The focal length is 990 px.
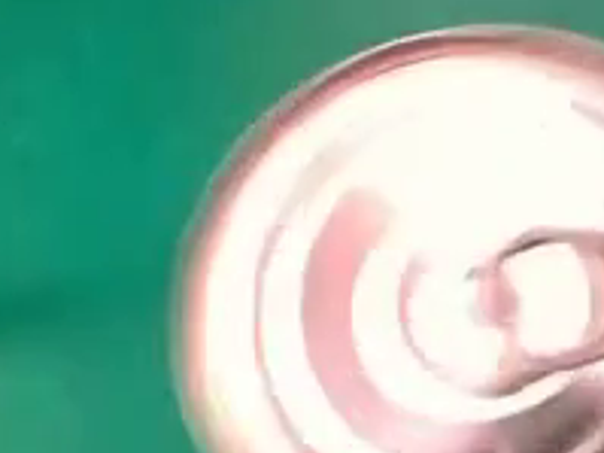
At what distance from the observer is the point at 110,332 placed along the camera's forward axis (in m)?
0.206

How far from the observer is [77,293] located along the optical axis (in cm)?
20.9

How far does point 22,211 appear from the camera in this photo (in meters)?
0.216

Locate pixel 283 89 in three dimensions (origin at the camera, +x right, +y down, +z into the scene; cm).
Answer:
(-0.4, -2.7, 20.7)

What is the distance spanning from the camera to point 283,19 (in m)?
0.210

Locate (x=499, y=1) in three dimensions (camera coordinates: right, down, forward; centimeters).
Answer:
(3.8, -4.3, 20.0)

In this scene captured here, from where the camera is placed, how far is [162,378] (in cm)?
20.1

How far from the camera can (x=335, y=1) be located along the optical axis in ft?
0.683

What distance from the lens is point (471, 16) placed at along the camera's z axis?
20.1 cm

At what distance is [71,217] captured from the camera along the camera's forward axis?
21.3cm

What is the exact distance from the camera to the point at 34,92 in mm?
221
